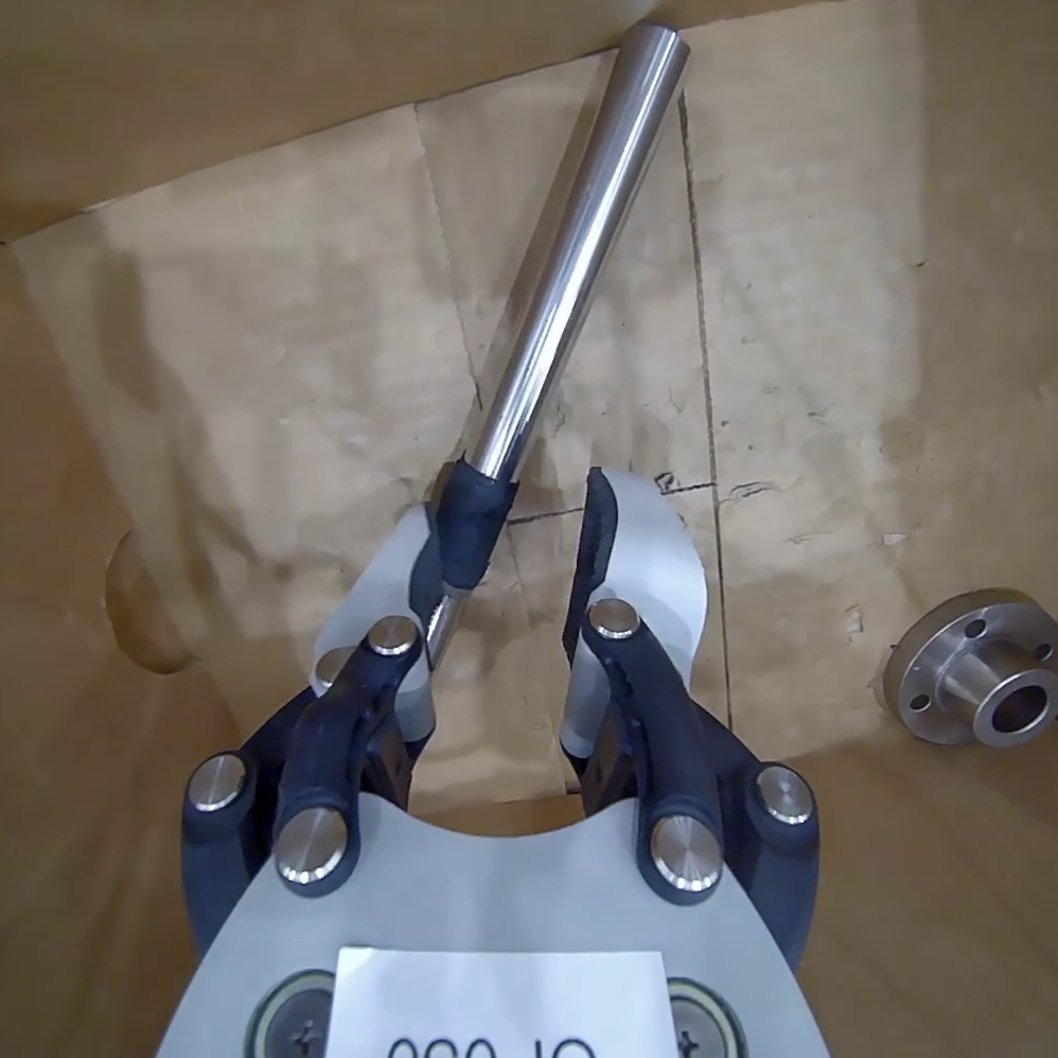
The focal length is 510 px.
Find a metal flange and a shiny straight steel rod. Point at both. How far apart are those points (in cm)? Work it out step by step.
Metal flange: at (974, 670), depth ≈ 14.3 cm
Shiny straight steel rod: at (649, 68), depth ≈ 10.2 cm
Gap in the image plane ≈ 18.5 cm
Depth gap = 14.3 - 10.2 = 4.1 cm
Total distance = √(gap in the image plane² + depth gap²) = √(18.5² + 4.1²) = 18.9 cm
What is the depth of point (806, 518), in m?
0.145
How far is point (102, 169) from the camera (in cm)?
10.6
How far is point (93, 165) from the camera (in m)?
0.104
